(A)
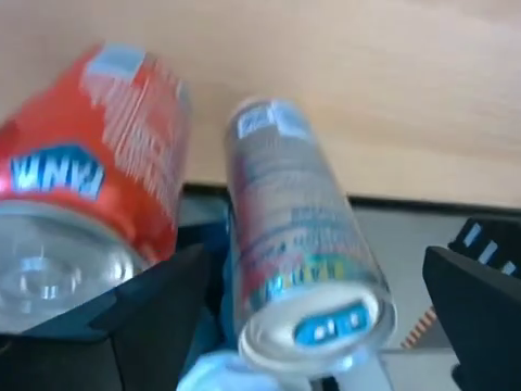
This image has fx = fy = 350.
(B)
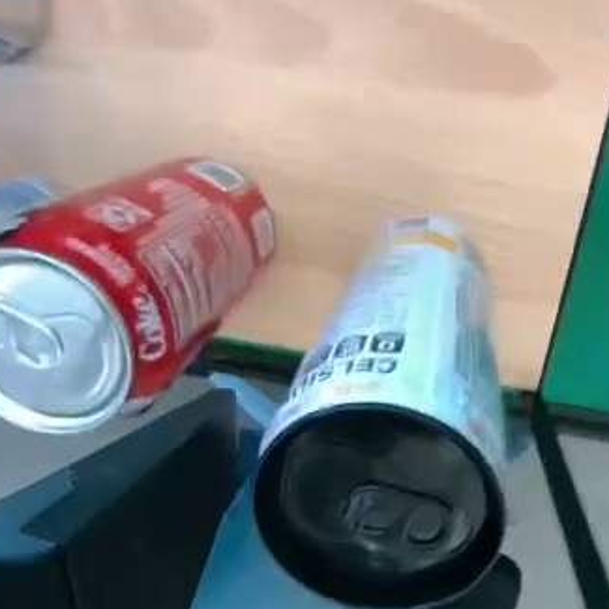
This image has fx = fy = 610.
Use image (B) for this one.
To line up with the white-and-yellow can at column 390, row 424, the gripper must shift left.
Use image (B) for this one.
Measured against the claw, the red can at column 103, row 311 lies left.
